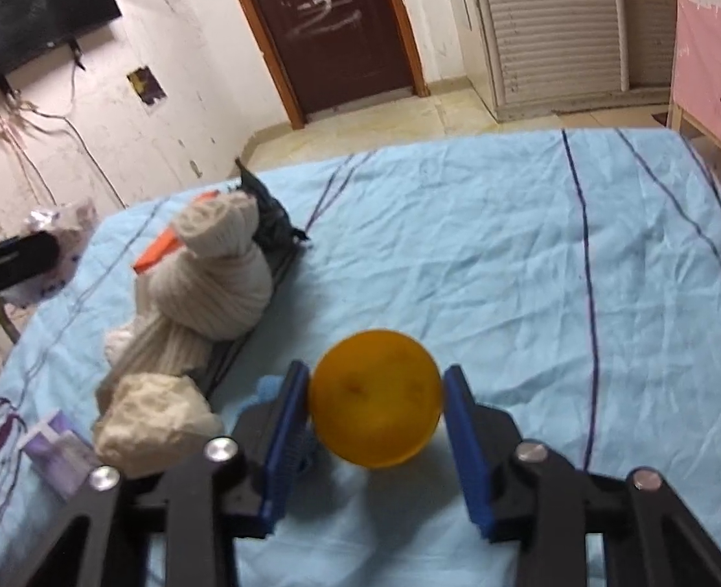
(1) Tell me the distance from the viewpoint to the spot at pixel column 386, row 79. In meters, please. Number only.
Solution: 2.271
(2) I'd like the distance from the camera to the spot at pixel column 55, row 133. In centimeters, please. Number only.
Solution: 96.5
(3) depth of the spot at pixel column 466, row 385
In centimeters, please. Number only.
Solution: 10.6
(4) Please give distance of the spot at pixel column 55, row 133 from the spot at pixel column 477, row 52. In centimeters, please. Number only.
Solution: 189.9
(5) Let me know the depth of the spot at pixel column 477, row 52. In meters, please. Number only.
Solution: 1.693
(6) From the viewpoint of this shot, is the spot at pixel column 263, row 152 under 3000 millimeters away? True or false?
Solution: true
